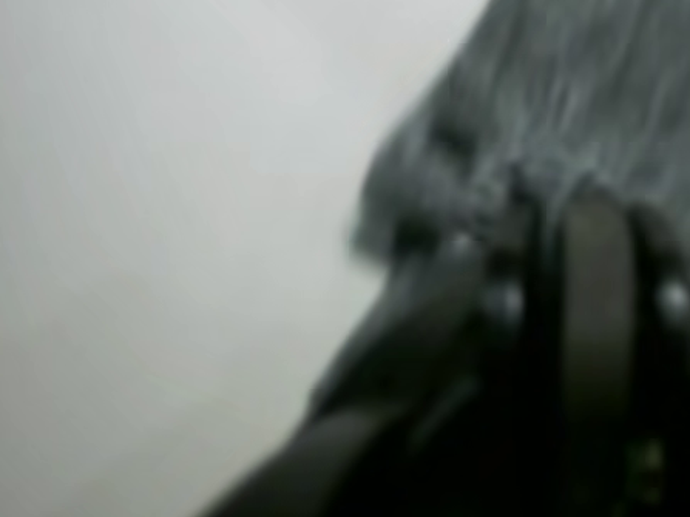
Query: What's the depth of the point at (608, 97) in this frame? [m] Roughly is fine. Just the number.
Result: 0.16
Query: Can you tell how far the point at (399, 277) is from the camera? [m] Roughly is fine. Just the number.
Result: 0.17
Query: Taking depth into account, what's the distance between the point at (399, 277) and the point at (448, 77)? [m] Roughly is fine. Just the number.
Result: 0.04
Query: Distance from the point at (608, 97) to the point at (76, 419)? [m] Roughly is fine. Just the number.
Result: 0.12
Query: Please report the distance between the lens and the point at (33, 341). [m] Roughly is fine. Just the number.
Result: 0.18
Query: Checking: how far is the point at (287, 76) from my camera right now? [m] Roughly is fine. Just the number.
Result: 0.18
